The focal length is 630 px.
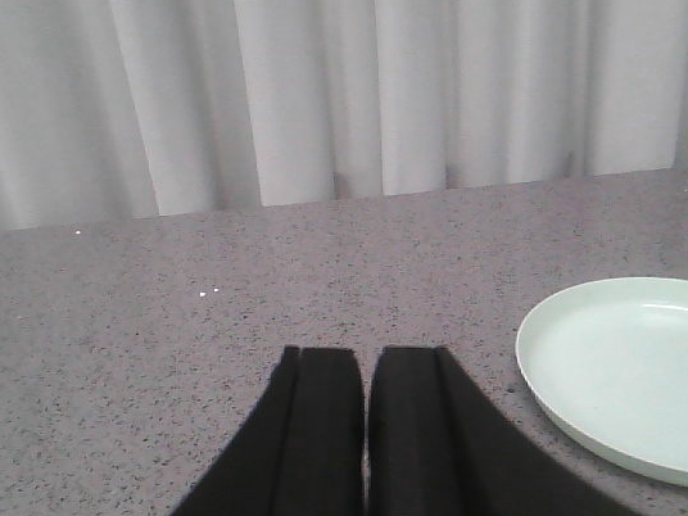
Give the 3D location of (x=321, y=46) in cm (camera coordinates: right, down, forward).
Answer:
(-2.3, -21.4, 63.8)

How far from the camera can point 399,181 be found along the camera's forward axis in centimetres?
68.6

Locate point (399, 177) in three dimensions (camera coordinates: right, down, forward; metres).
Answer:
(0.061, -0.088, 0.684)

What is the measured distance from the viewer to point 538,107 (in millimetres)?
652

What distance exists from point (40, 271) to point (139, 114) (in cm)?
17.9

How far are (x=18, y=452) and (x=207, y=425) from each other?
0.111m

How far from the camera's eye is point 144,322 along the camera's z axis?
0.505 meters

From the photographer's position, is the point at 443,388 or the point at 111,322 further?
the point at 111,322

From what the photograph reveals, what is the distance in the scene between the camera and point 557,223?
58.5 centimetres

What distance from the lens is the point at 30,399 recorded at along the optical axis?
17.04 inches

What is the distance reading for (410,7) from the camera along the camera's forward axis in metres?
0.601

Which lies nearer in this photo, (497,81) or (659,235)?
(659,235)

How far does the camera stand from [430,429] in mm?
92

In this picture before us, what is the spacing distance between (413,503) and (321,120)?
2.019 feet

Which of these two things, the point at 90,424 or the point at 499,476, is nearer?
the point at 499,476

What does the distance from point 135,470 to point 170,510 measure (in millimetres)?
41

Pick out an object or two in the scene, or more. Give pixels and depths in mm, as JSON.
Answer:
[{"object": "plate", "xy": [657, 376], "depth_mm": 376}]

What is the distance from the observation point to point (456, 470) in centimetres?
8.3
